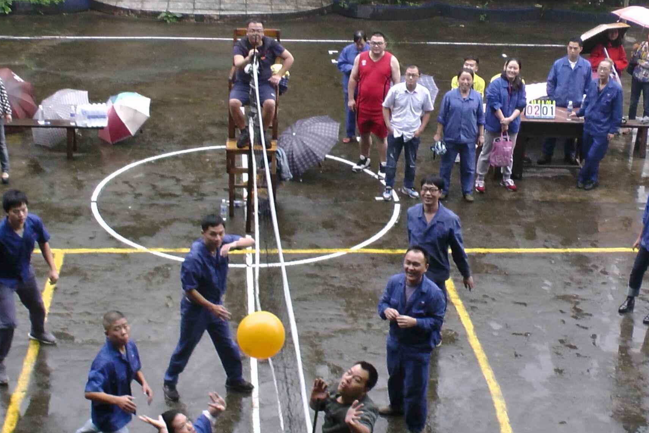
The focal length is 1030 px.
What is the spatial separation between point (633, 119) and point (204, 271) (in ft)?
29.5

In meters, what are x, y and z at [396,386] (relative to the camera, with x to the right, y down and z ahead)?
(0.61, 1.46, 8.78)

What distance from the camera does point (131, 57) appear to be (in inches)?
774

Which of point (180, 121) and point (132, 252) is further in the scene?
point (180, 121)

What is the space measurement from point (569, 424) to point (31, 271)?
16.2ft

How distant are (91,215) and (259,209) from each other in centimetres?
209

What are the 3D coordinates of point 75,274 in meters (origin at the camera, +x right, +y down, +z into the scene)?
(-2.72, 0.64, 11.21)

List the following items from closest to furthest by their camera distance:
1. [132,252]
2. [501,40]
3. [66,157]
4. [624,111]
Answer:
[132,252], [66,157], [624,111], [501,40]

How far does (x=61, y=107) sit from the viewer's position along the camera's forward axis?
48.5 ft

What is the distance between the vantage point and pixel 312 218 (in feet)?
42.2

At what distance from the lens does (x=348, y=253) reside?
12.0 m

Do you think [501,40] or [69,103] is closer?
[69,103]

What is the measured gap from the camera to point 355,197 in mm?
13583

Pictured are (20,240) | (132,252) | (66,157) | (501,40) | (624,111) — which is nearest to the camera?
(20,240)

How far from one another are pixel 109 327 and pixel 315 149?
632cm

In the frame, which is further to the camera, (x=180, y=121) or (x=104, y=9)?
(x=104, y=9)

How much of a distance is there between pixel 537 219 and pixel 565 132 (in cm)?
202

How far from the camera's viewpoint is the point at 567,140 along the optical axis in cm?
1491

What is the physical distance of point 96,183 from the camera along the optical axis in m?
13.7

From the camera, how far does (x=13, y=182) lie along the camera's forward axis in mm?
13507

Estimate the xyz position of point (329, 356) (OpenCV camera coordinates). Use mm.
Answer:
(48, 1333, 9786)

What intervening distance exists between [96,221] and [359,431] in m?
6.75

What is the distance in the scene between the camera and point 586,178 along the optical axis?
14.1 m
